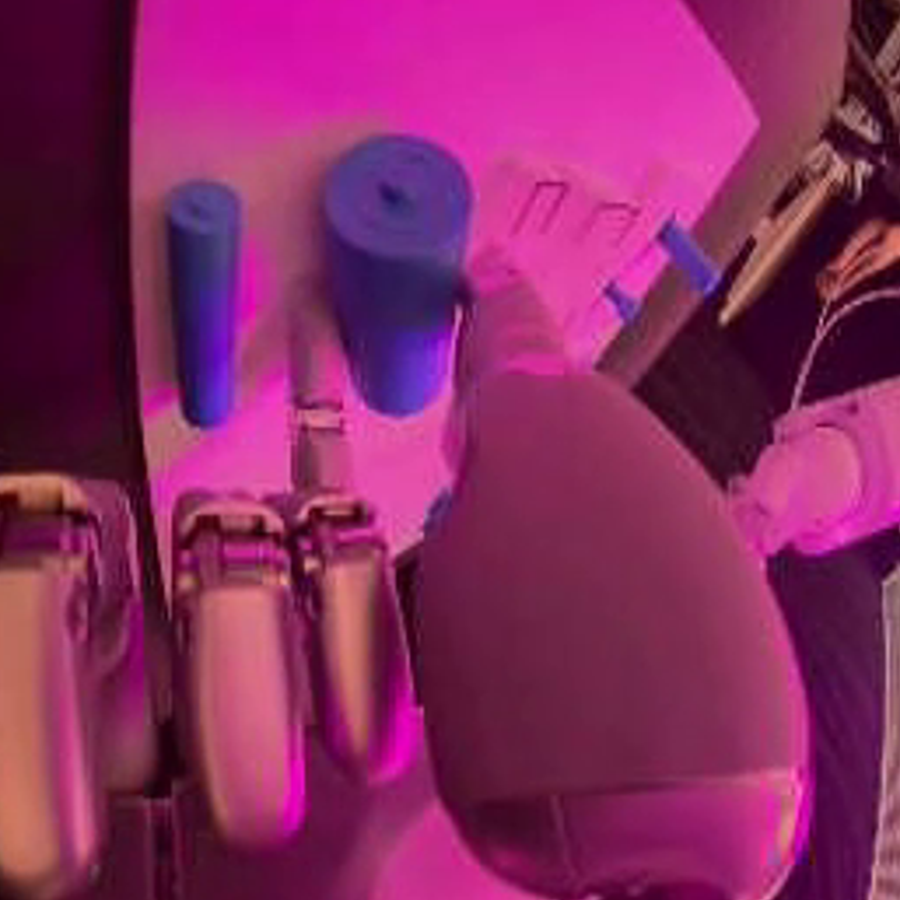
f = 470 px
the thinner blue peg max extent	47 mm.
